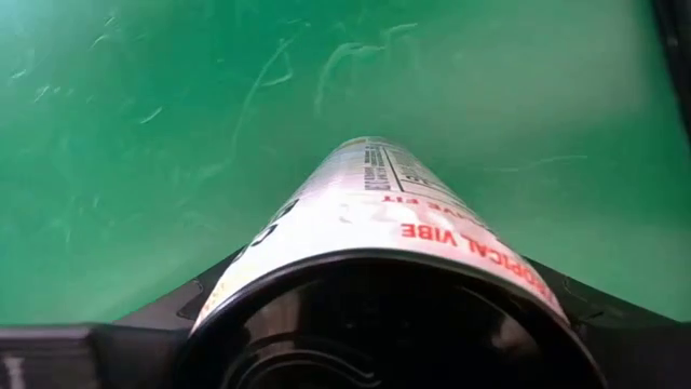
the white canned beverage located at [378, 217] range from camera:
0.074 meters
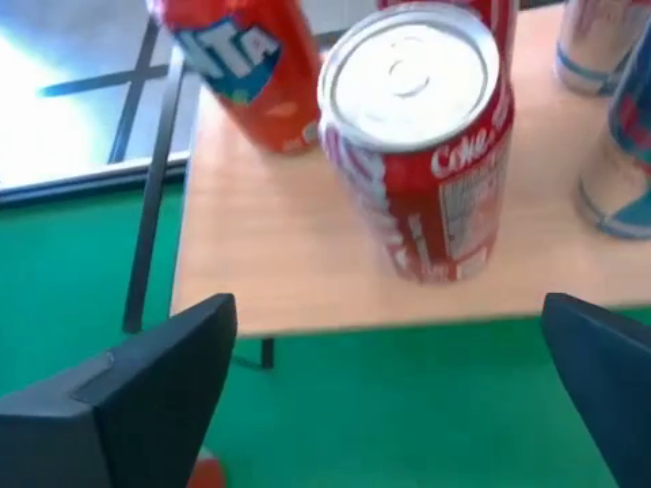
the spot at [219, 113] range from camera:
0.328 meters
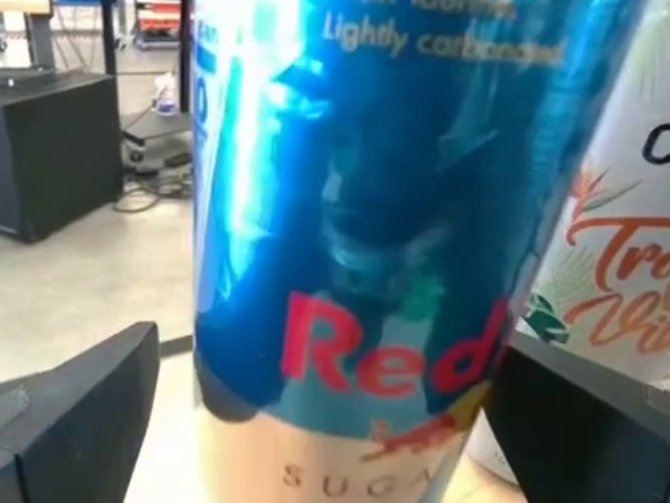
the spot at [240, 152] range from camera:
0.060 meters
